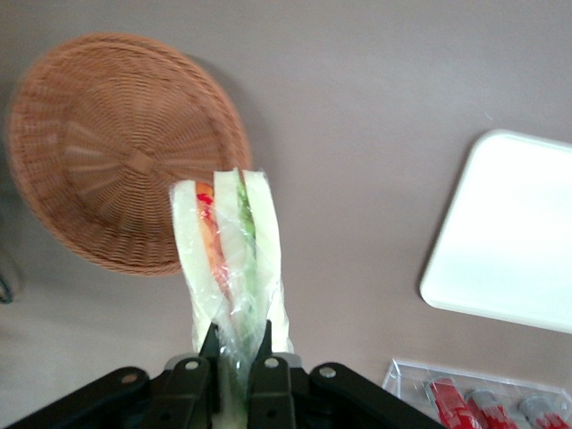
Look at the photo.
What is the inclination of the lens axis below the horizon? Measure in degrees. Approximately 70 deg
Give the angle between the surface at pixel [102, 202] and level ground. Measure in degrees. Approximately 1 deg
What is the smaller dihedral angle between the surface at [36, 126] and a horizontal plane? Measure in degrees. Approximately 59 deg
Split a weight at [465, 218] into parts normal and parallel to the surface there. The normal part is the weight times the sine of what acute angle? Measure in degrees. Approximately 89 deg
